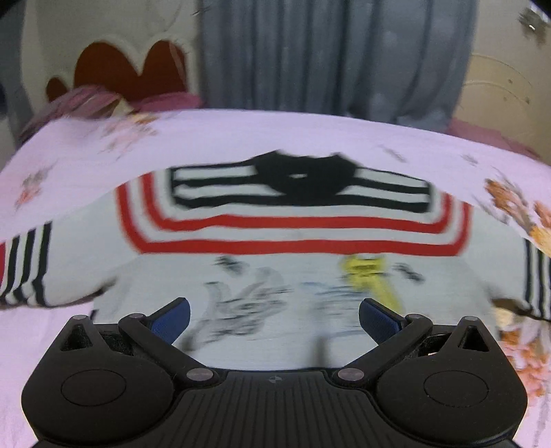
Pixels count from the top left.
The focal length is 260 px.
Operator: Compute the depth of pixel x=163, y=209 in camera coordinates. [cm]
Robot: About 29.2 cm
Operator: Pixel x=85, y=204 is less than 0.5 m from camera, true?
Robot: Yep
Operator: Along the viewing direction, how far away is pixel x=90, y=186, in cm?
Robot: About 32.3 cm
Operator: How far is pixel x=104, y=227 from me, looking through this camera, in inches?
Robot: About 10.4 in
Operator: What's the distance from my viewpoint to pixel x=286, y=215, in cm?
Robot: About 29.1 cm
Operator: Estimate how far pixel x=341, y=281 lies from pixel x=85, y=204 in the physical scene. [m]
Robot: About 0.350 m
